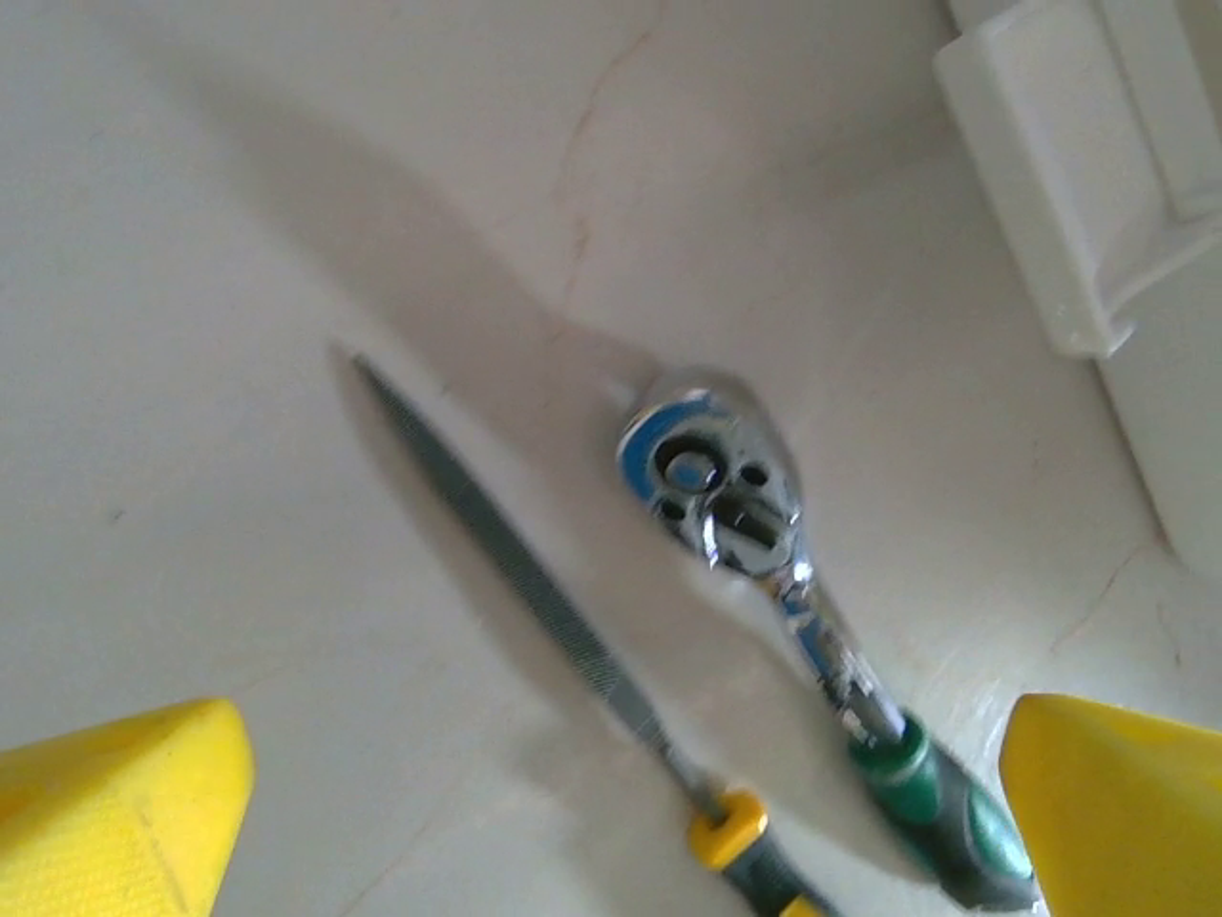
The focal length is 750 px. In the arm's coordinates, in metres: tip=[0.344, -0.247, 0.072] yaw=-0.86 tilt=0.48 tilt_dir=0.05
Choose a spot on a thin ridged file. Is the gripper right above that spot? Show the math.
Thin ridged file: at (535, 572)
Going straight down, the gripper lands at: (542, 624)
Offset right in the image ≈ -0.001 m
Offset up in the image ≈ 0.009 m
Image right, in the arm's axes = (cos(yaw), sin(yaw)) = (cos(-0.86), sin(-0.86)) = (0.652, -0.758)
Image up, in the arm's axes = (-sin(yaw), cos(yaw)) = (0.758, 0.652)
Move = offset right × image right + offset up × image up = -0.001 × (0.652, -0.758) + 0.009 × (0.758, 0.652) = (0.006, 0.007) m
Goal = tip + move = (0.344, -0.247) + (0.006, 0.007) = (0.350, -0.240) m
Distance to move = √(0.006² + 0.007²) = 0.009 m
Lined up (within 0.02 m)? 0.009 < 0.02, so yes
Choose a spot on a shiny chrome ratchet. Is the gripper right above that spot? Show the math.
Shiny chrome ratchet: at (737, 516)
Going straight down, the gripper lands at: (542, 624)
Offset right in the image ≈ 0.032 m
Offset up in the image ≈ 0.021 m
Image right, in the arm's axes = (cos(yaw), sin(yaw)) = (cos(-0.86), sin(-0.86)) = (0.652, -0.758)
Image up, in the arm's axes = (-sin(yaw), cos(yaw)) = (0.758, 0.652)
Move = offset right × image right + offset up × image up = 0.032 × (0.652, -0.758) + 0.021 × (0.758, 0.652) = (0.037, -0.011) m
Goal = tip + move = (0.344, -0.247) + (0.037, -0.011) = (0.381, -0.258) m
Distance to move = √(0.037² + (-0.011)²) = 0.039 m
Lined up (within 0.02 m)? 0.039 ≥ 0.02, so no
